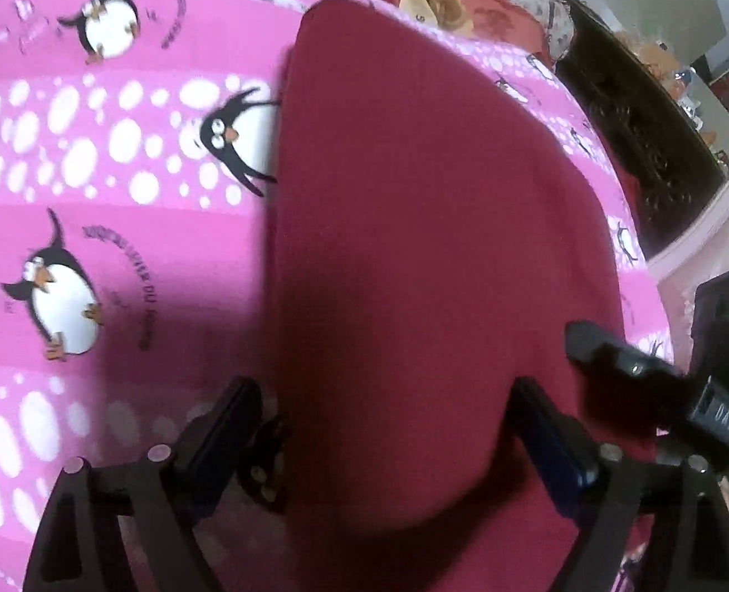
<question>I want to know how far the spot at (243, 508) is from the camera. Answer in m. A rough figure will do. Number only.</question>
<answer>0.10</answer>
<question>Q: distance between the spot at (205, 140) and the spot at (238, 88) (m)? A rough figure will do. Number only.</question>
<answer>0.03</answer>
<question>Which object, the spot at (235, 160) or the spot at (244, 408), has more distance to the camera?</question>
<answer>spot at (235, 160)</answer>
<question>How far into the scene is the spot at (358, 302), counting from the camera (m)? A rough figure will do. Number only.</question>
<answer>0.10</answer>
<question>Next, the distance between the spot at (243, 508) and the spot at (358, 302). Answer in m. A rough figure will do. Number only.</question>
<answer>0.09</answer>
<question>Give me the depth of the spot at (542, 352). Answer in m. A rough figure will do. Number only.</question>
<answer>0.12</answer>
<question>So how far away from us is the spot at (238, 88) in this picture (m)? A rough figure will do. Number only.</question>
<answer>0.13</answer>
